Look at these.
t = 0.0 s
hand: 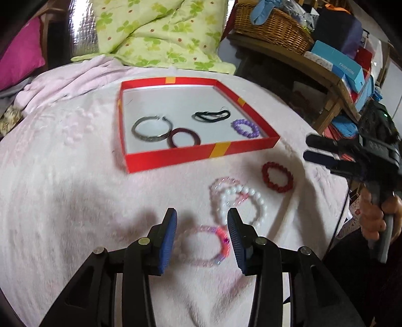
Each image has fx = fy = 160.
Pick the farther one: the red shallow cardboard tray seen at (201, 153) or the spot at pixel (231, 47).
The more distant is the spot at pixel (231, 47).
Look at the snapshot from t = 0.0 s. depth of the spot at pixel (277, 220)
The spot at pixel (277, 220) sits about 18.0 cm away.
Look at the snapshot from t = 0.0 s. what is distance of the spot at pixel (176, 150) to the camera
Maybe 17.8 cm.
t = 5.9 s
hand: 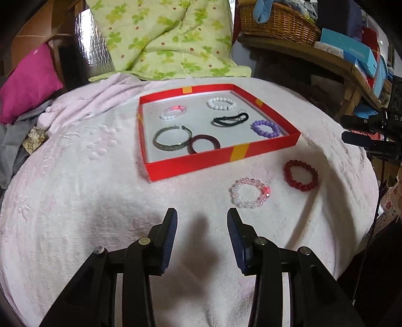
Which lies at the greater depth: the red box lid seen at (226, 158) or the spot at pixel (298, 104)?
The spot at pixel (298, 104) is more distant.
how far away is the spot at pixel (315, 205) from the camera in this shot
Close to 15.6 cm.
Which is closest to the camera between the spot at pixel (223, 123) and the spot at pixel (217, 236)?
The spot at pixel (217, 236), by the look of it.
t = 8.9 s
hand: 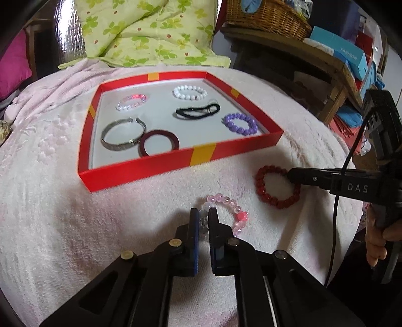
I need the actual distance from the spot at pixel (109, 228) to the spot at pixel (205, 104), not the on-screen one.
Close to 24.7 cm.
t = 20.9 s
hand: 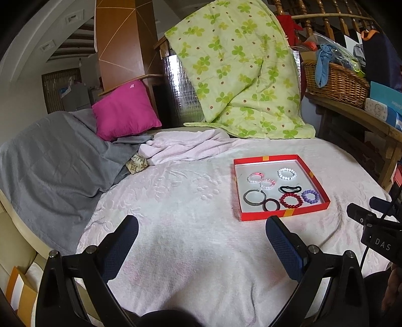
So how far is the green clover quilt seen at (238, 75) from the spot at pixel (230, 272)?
roughly 102.2 cm
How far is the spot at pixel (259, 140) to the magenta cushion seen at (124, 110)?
Looks like 76.4 cm.
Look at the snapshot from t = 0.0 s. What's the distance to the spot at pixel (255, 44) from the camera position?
Looks like 58.9 cm.
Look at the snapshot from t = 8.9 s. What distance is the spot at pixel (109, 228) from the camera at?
Around 11.5 cm.
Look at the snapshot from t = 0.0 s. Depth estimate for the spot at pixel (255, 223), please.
I'd say 17.2 cm.
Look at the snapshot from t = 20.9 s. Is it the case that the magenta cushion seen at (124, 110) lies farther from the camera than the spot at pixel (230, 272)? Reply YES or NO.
YES
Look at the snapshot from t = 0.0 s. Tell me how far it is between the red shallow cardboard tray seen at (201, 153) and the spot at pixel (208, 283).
The distance is about 15.6 cm.
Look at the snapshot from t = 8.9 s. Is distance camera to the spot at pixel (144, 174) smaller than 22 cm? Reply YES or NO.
YES
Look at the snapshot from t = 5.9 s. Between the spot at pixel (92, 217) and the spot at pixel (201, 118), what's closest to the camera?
The nearer one is the spot at pixel (92, 217).
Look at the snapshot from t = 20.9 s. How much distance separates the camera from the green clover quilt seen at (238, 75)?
I'd estimate 83.1 cm.
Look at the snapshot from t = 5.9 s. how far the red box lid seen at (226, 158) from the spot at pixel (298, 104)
Just about 44.3 cm.
